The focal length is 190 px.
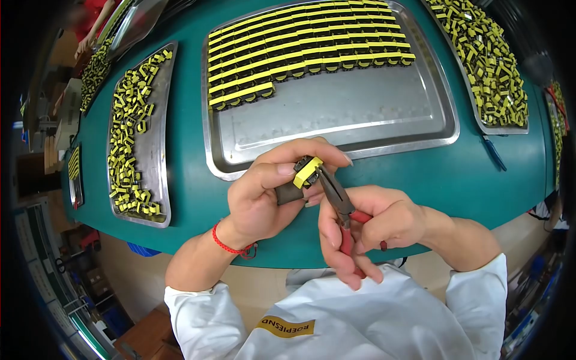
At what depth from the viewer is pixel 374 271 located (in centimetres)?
15.4

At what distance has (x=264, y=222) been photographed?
0.554 ft

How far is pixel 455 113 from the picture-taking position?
0.187 m

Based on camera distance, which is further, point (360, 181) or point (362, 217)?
point (360, 181)

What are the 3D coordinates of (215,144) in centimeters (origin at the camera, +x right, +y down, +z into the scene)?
(-11.8, -5.2, 26.4)

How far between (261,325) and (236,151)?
264mm

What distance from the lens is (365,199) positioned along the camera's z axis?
15.3cm

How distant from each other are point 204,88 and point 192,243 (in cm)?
23.5

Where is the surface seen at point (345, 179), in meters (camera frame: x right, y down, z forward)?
(0.071, 0.002, 0.242)

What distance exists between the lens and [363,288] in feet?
0.917

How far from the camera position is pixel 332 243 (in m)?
0.144

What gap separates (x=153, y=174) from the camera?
0.294 meters

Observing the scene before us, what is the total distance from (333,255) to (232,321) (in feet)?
0.648

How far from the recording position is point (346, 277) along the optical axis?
0.146m

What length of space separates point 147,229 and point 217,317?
0.877m

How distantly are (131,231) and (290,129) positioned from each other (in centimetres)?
112.9

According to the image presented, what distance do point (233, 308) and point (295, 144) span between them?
10.76 inches

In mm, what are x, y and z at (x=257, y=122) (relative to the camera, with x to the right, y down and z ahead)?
(-50, -80, 254)

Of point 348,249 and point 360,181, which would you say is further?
point 360,181

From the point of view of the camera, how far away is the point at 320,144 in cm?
14.1
